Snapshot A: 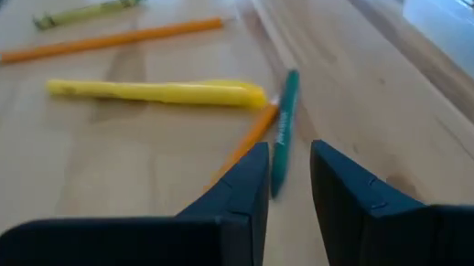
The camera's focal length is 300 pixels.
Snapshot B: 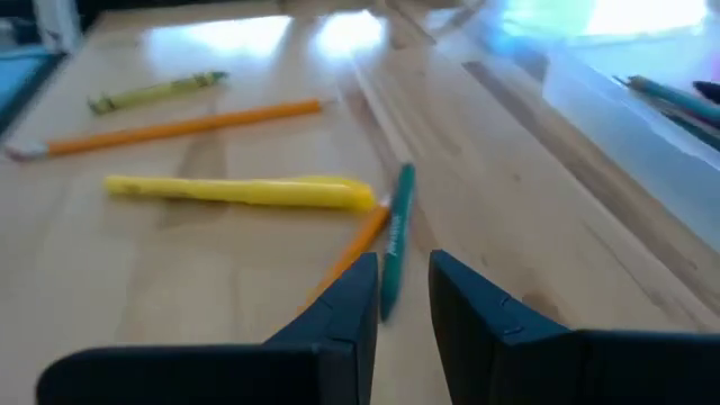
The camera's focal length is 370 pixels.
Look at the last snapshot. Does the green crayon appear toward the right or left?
left
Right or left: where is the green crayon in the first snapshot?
left
